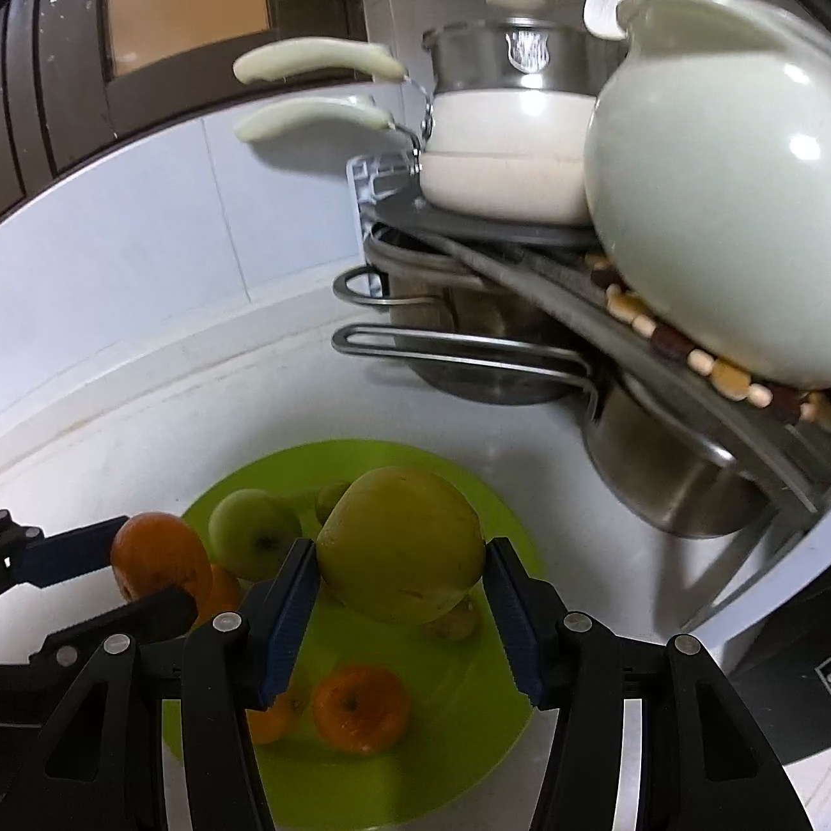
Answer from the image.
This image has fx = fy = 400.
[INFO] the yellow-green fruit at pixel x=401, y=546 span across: 1.8 inches
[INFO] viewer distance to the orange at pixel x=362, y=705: 4.9 inches
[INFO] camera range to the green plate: 5.4 inches
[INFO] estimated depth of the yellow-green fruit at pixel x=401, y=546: 3.9 inches
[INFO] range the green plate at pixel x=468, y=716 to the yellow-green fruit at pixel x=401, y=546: 4.1 inches
